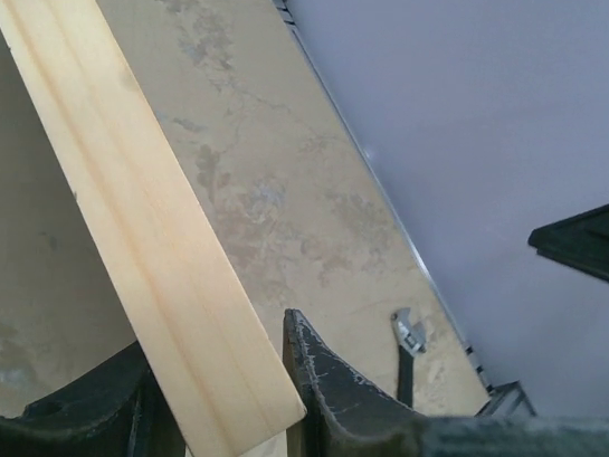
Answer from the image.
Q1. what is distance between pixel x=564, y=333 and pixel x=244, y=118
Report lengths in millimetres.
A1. About 509 millimetres apart.

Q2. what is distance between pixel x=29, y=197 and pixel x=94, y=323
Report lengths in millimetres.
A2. About 115 millimetres apart.

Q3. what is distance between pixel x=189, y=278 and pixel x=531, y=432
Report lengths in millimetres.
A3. About 68 millimetres apart.

